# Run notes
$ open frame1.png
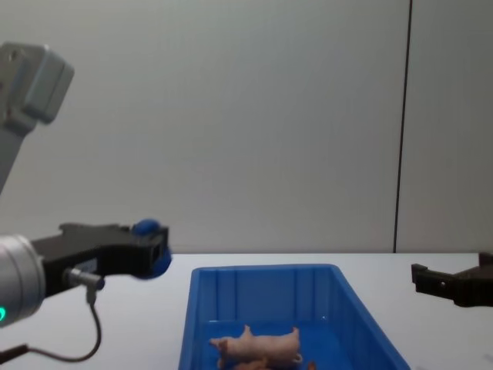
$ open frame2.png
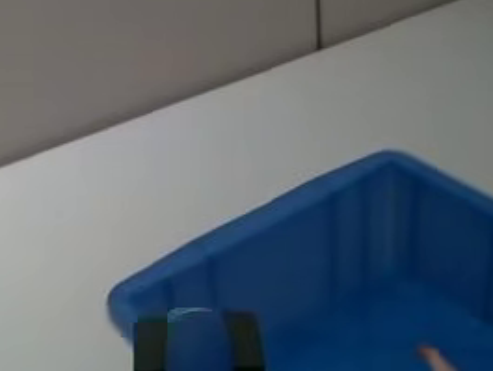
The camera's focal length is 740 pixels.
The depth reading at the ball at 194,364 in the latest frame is sixteen centimetres.
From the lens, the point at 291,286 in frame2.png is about thirty-eight centimetres away.
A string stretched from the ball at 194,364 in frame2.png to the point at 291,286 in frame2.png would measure twenty-two centimetres.
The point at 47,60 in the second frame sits fifty-two centimetres from the camera.
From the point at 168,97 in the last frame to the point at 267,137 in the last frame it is eleven centimetres.
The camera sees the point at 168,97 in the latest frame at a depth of sixty centimetres.
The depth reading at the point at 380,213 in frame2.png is forty centimetres.
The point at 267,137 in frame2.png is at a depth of fifty-four centimetres.
